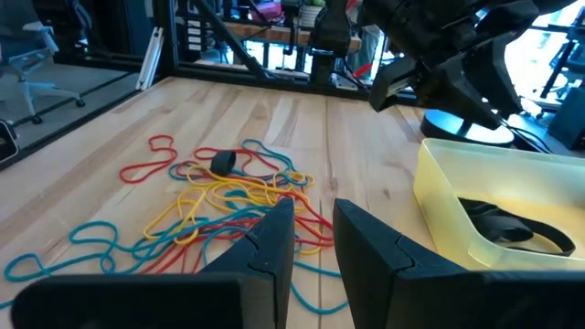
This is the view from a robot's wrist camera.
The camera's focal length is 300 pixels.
Relative to the gripper, the translucent yellow bin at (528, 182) is on the right.
Projected onto the approach axis, the distance from the fingertips to the translucent yellow bin comes to 0.26 m.
